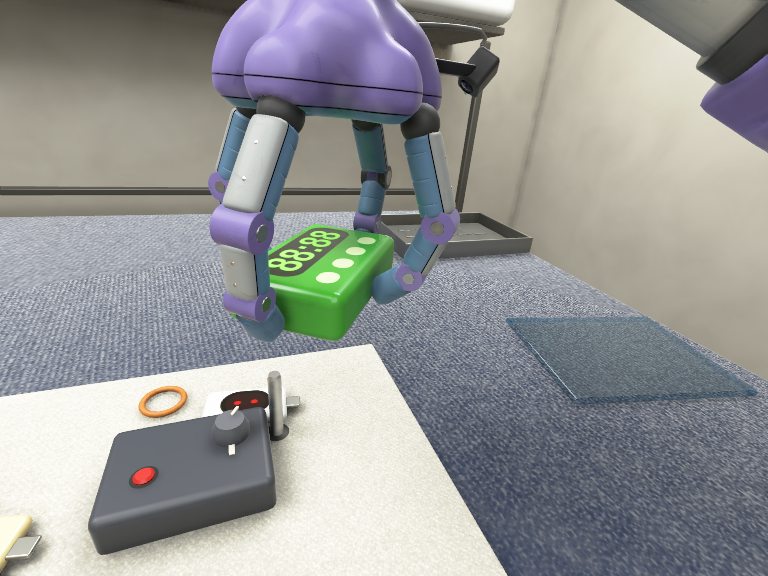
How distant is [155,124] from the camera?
6.073ft

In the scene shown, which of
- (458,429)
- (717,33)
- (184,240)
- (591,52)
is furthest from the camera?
(591,52)

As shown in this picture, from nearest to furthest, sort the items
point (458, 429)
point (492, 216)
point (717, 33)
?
point (717, 33) < point (458, 429) < point (492, 216)

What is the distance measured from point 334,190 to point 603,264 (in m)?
1.56

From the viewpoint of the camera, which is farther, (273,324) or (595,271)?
(595,271)

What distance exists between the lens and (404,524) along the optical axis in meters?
0.35

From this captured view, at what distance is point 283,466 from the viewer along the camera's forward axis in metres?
0.39

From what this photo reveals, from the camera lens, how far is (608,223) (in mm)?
2127

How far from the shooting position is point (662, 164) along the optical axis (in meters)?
1.84

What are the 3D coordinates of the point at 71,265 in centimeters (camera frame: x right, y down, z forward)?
(-62.9, -4.5, 77.8)

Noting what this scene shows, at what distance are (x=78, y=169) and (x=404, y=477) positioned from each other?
7.147 ft

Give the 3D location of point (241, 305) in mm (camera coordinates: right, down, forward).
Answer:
(-74, 9, 201)

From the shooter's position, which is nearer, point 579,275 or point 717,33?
point 717,33

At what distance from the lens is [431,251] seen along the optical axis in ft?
0.82

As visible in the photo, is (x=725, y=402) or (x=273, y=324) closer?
(x=273, y=324)

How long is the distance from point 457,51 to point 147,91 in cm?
162.5

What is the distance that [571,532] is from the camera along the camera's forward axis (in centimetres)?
36.1

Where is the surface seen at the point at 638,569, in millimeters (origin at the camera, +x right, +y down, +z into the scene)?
(221, 245, 336)

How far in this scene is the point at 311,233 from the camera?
0.32 m

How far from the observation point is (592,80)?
84.42 inches

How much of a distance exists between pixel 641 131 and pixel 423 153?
2.22 metres

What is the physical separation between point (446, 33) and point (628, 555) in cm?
208.0

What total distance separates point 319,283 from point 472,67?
181 mm
